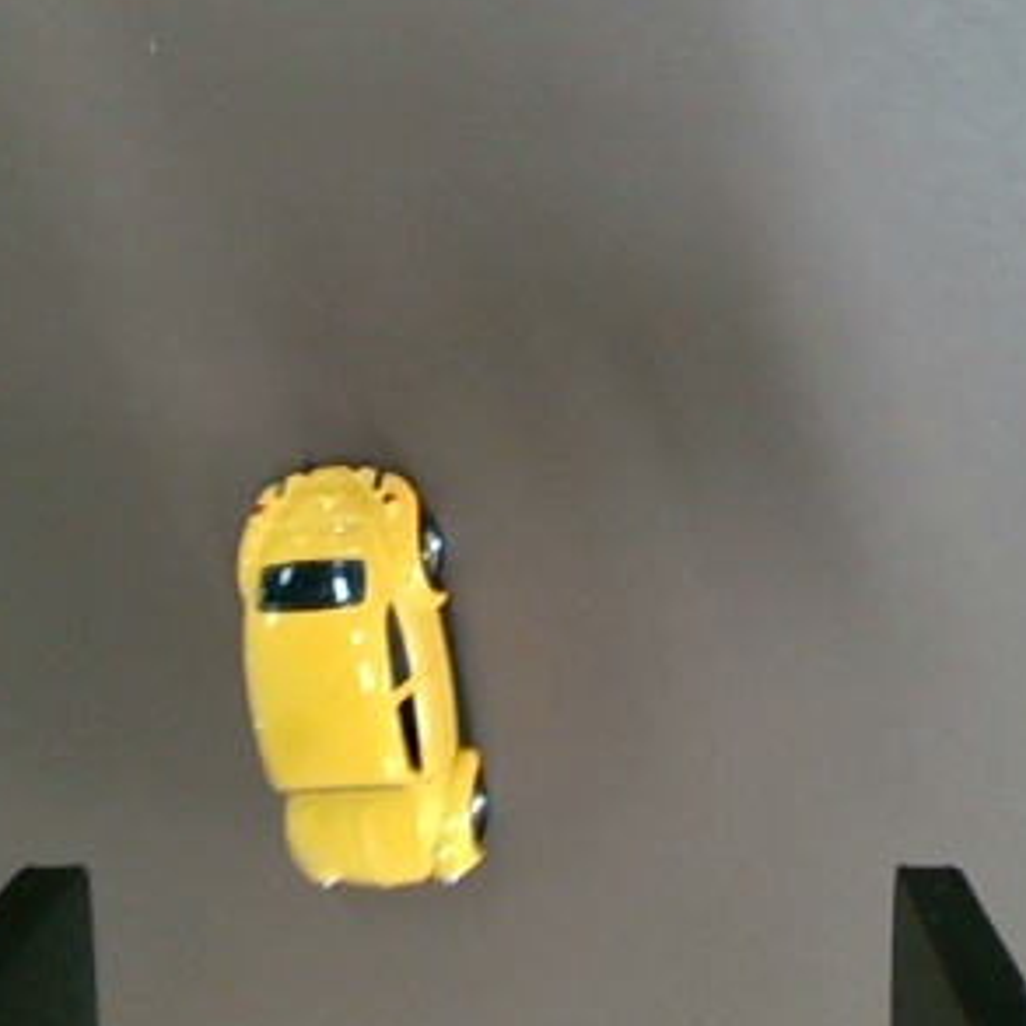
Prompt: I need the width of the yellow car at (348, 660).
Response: about 46 mm

